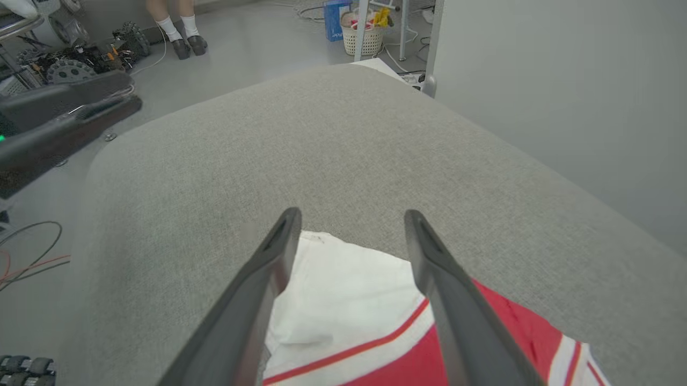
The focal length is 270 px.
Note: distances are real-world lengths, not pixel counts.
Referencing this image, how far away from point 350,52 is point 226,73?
73.4cm

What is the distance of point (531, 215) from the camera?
228 mm

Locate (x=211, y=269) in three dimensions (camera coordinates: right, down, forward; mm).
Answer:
(-110, 66, 222)

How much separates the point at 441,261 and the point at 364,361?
4.38 inches

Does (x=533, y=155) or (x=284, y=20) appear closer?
(x=533, y=155)

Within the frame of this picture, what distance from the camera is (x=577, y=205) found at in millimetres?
237

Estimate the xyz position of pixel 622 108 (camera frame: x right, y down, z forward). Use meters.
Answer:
(0.393, -0.118, 0.350)

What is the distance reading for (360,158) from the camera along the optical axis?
0.957ft

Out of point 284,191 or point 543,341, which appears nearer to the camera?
point 543,341

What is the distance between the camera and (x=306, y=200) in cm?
25.8

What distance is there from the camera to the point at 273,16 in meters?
2.26

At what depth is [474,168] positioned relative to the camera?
0.27 metres

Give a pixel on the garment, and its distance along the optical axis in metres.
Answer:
(343, 299), 0.186 metres

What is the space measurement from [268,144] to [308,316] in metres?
0.22

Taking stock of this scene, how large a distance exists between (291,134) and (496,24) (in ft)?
1.45

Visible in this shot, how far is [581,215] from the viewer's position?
0.23 meters

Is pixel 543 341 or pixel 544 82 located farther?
pixel 544 82

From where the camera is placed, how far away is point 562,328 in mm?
164
